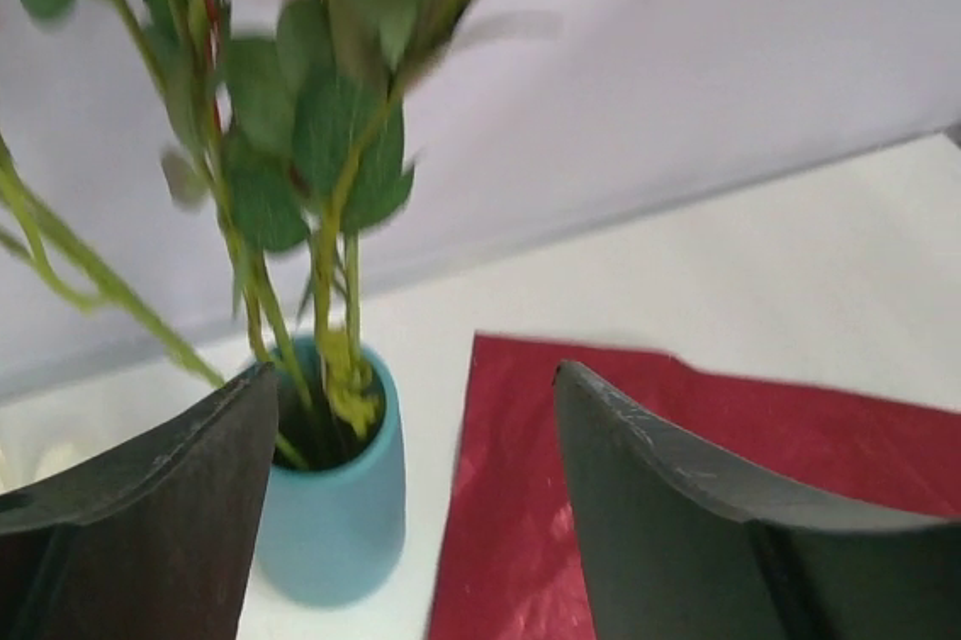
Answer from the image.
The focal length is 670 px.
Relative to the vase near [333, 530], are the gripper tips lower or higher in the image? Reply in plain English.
The gripper tips are higher in the image.
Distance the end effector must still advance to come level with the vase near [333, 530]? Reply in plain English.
Roughly 0.028 m ahead of the tips.
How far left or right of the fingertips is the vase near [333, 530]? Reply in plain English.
Around 0.038 m left.
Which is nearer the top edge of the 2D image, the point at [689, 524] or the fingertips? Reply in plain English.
The fingertips are closer to the top edge than the point at [689, 524].
